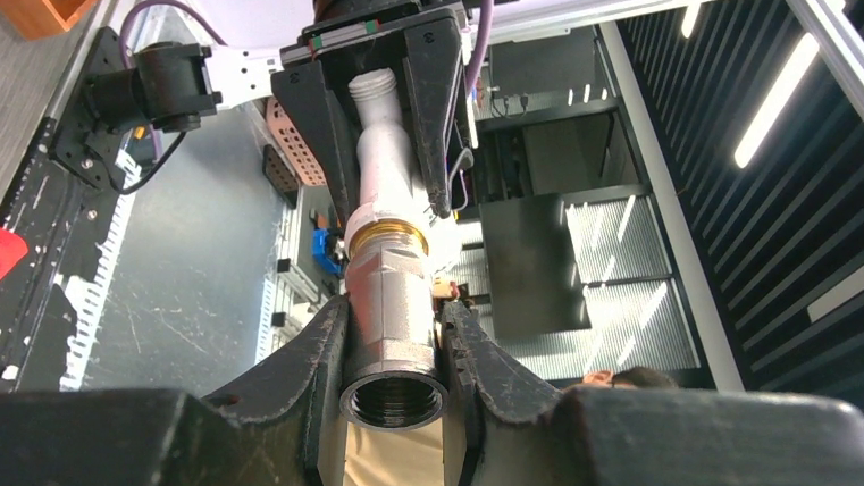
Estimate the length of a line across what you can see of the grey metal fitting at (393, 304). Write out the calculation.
Physical size ≈ 5.2 cm
Edges: (393, 233), (393, 430)
Apparent size = 430 - 233 = 197 px
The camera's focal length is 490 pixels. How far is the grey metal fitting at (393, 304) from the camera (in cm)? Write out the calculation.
Distance from the camera = focal length × physical size / apparent size = 490 × 5.2 / 197 = 12.9 cm
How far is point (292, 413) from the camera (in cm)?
6.3
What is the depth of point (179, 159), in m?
0.702
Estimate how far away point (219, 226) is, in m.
0.780
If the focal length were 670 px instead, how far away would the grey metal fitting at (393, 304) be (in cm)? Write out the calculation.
Distance from the camera = focal length × physical size / apparent size = 670 × 5.2 / 197 = 17.7 cm
